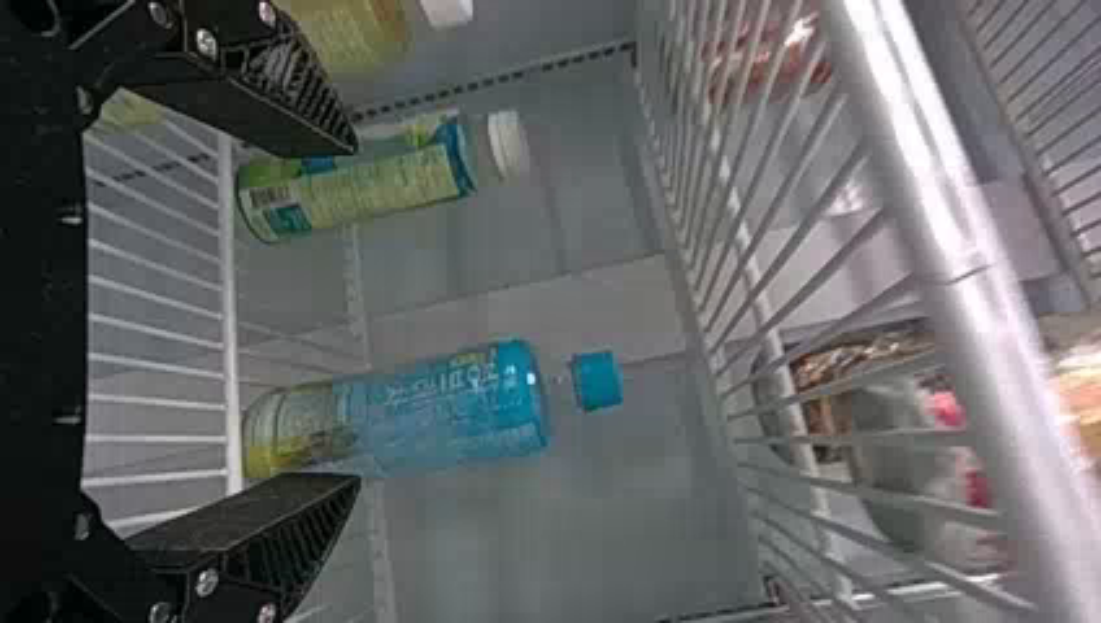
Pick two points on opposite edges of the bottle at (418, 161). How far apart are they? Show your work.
Real size ≈ 17.9 cm
Opposite edges: (239, 204), (524, 136)
Size in the image = √((524 - 239)² + (204 - 136)²) = 293 px
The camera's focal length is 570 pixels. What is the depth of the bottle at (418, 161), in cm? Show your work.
Depth = focal length × real size / size in the image = 570 × 17.9 / 293 = 34.8 cm
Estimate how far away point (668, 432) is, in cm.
45.6
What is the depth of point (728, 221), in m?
0.287
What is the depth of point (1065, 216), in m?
0.424
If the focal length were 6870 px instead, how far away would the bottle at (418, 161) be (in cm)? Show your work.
Depth = focal length × real size / size in the image = 6870 × 17.9 / 293 = 419.7 cm
